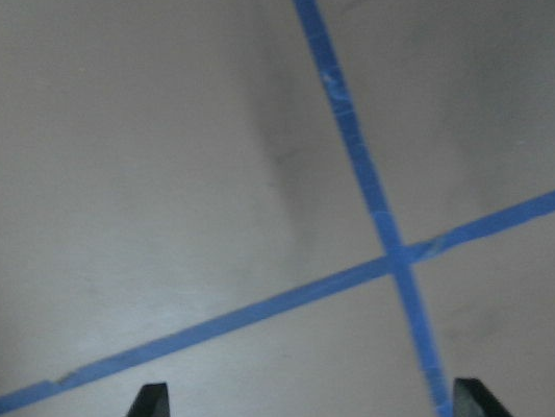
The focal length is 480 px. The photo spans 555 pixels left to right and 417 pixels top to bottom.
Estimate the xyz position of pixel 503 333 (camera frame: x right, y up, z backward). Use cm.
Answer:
(11.5, -6.4, -24.7)

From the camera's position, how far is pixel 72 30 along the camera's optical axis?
0.22 meters

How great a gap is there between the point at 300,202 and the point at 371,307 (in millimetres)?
65

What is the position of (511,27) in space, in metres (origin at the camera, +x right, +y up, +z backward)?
(0.106, 0.081, -0.221)

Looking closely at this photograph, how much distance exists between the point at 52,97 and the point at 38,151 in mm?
27

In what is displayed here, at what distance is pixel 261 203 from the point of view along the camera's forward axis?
0.24m

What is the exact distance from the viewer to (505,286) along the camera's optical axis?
0.24 metres

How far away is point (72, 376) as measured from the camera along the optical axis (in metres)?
0.26

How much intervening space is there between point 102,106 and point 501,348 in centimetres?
23.2

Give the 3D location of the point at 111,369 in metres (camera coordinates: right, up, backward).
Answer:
(-0.088, -0.085, -0.254)

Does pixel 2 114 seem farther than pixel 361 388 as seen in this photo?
No

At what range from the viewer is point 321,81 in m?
0.23

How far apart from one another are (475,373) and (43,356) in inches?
8.95

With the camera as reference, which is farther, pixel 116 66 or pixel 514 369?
pixel 514 369

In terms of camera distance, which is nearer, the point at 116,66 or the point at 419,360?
the point at 116,66

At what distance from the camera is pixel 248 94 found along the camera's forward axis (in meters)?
0.23

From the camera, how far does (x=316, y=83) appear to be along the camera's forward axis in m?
0.23

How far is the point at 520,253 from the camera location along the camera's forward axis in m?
0.24

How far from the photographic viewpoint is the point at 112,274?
0.24 metres

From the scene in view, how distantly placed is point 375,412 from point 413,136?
14.6cm

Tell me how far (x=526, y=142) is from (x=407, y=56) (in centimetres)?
6.9
